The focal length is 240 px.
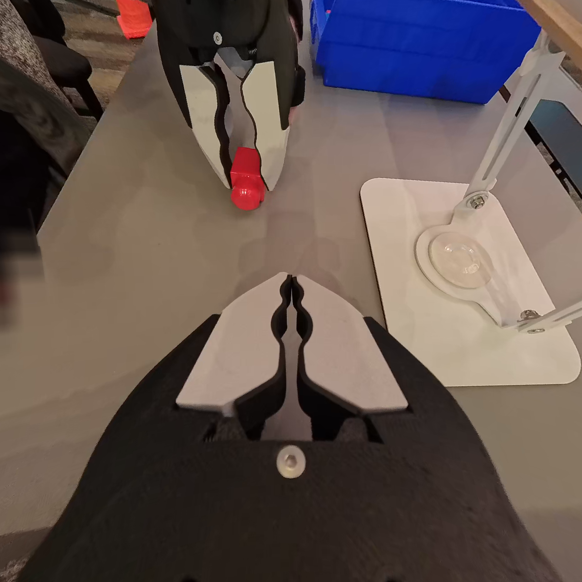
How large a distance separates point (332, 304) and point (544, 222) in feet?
1.13

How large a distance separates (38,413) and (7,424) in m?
0.02

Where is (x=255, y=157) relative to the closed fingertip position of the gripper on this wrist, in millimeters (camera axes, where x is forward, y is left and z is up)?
(91, 34, 122)

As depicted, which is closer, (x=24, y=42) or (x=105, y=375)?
(x=105, y=375)

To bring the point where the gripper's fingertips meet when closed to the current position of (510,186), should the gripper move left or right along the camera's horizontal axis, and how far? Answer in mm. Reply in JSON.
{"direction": "right", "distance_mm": 275}

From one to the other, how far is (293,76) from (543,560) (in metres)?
0.24

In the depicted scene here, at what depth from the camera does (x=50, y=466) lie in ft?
0.48

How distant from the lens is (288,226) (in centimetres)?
24.5

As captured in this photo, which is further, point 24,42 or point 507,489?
point 24,42

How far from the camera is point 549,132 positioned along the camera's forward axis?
37.3 centimetres

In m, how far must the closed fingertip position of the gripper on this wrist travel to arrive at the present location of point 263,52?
0.15

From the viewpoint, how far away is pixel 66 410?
15.9cm

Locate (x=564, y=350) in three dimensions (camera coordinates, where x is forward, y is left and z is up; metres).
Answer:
(0.211, -0.236, -0.052)

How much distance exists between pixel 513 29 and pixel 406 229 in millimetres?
304

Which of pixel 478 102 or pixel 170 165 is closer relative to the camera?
pixel 170 165

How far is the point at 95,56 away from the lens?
1.72 meters

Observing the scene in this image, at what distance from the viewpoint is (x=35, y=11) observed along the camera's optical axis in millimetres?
811

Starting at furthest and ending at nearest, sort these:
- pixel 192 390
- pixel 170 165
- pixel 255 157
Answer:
pixel 170 165
pixel 255 157
pixel 192 390

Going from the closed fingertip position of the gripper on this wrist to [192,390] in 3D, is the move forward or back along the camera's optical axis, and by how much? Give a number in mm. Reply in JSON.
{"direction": "back", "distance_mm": 77}

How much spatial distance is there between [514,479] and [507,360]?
0.273 ft

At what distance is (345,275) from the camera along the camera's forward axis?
22.7cm

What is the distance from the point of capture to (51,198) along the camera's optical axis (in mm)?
288

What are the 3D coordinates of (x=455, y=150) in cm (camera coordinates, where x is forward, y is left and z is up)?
(32.8, -22.1, 18.8)

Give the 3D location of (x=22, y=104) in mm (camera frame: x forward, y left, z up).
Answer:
(249, 274, 190)

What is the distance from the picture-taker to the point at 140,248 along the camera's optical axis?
0.22 metres

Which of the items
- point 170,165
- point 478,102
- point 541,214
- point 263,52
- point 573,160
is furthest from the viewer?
point 478,102

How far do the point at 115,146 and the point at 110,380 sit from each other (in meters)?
0.25
